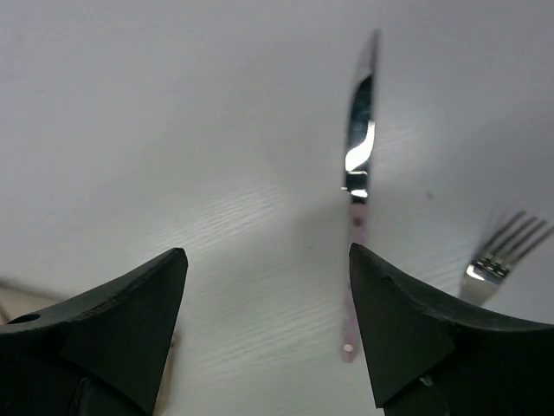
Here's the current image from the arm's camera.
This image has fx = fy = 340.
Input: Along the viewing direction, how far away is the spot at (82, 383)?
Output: About 72 mm.
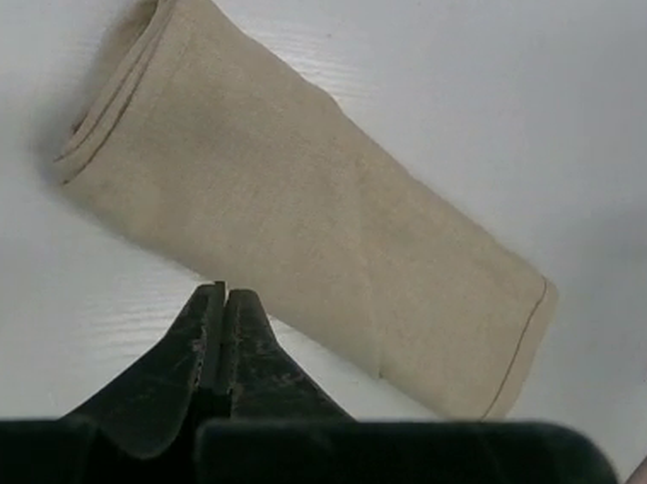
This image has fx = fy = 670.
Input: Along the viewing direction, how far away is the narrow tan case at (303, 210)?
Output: About 287 mm.
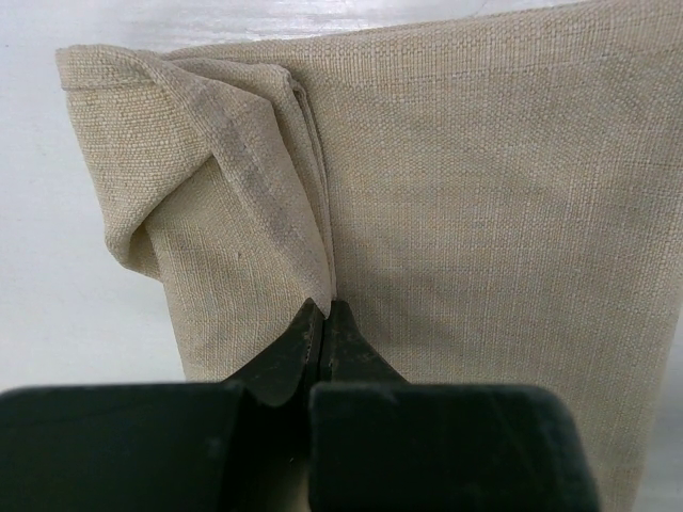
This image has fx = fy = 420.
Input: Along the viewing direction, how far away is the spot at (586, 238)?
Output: About 128 mm.
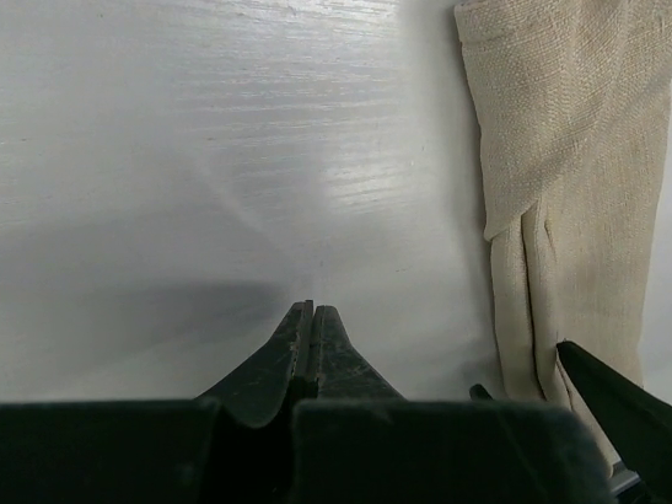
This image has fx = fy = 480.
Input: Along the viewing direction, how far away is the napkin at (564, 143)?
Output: About 167 mm.
